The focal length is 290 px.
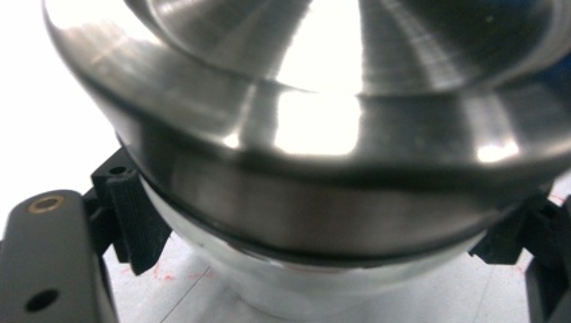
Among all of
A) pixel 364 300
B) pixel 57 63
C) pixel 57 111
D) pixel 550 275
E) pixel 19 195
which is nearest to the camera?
pixel 550 275

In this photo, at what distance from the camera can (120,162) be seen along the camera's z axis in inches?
3.14

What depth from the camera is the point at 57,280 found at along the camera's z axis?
5.0 cm

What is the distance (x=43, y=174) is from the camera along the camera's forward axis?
139 millimetres

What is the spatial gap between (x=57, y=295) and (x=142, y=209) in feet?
0.104

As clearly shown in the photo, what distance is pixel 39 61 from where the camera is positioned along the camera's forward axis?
0.182 metres

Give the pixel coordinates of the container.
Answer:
(303, 135)

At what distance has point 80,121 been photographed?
157 mm

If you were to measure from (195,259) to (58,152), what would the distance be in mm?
93

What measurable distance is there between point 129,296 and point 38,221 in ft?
0.212

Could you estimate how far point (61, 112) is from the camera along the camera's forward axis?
160 mm

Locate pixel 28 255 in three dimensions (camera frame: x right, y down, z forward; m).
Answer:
(-0.048, 0.017, 0.054)

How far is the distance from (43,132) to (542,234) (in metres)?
0.208

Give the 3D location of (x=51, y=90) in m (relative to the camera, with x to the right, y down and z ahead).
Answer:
(-0.136, -0.041, 0.168)

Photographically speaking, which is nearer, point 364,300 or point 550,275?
point 550,275

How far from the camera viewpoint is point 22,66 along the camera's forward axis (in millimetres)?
179

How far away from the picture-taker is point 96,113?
16.0 cm

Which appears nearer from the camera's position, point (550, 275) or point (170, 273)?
point (550, 275)
